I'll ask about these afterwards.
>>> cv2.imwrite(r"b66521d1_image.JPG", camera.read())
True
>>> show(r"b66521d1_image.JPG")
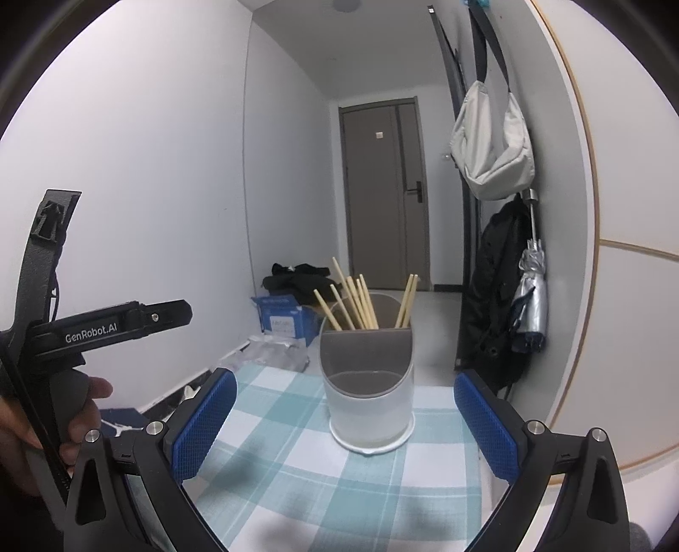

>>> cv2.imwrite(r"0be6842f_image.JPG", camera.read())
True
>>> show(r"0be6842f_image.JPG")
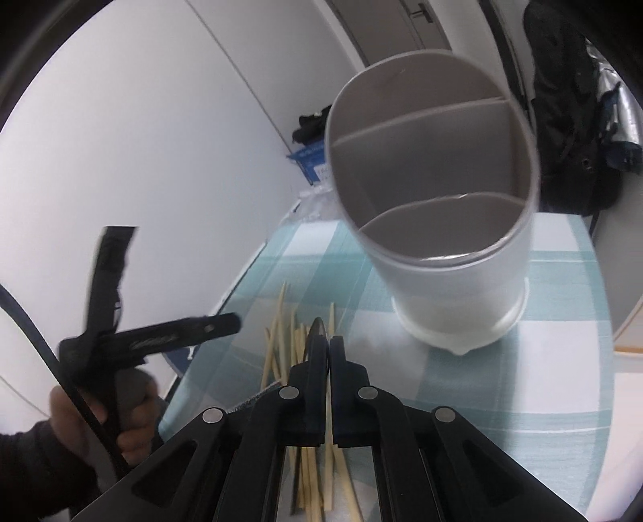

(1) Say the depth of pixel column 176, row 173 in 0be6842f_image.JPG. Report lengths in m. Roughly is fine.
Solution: 0.80 m
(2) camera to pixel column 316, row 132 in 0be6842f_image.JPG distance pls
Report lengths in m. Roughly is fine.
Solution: 1.08 m
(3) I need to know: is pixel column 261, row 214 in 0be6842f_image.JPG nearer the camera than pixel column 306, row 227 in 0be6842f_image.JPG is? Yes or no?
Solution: No
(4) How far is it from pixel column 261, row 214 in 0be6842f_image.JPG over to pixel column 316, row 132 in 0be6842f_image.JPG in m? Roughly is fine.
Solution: 0.49 m
